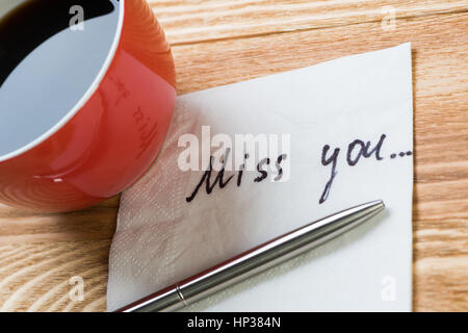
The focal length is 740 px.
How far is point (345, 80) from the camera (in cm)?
26.3
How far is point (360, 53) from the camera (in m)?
0.267
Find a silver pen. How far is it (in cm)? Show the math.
Pixel: (256, 260)
Edges: (117, 310), (383, 204)
Size in the image = √((383 − 117)² + (310 − 204)²) = 286 px
Physical size ≈ 9.4 cm
Distance = focal length × physical size ÷ size in the image = 740 × 9.4 ÷ 286 = 24.3 cm
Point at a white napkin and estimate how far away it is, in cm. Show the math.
Pixel: (288, 201)
Edges: (109, 278), (411, 128)
Size in the image = √((411 − 109)² + (278 − 128)²) = 337 px
Physical size ≈ 11.7 cm
Distance = focal length × physical size ÷ size in the image = 740 × 11.7 ÷ 337 = 25.7 cm
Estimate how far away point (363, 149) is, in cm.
25.1
